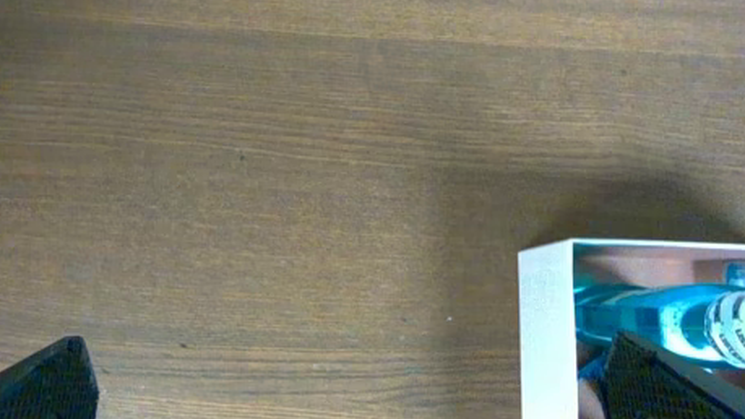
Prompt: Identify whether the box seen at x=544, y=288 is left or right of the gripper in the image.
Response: From what I can see, right.

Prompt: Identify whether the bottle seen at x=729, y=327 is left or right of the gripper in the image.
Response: From what I can see, right.

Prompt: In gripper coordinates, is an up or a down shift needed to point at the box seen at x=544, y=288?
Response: In the end effector's frame, pointing straight at the box seen at x=544, y=288 requires the gripper to move down.

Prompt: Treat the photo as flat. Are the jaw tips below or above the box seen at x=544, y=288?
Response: In the photo, the jaw tips are below the box seen at x=544, y=288.

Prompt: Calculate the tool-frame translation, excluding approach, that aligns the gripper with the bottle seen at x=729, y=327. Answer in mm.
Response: The gripper should go 163 millimeters to the right and 86 millimeters down.

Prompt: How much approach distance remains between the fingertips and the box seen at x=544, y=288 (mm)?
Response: Around 194 millimeters to go.

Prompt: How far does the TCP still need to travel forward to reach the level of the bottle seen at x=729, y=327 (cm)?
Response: I'd say 10.4 centimeters.

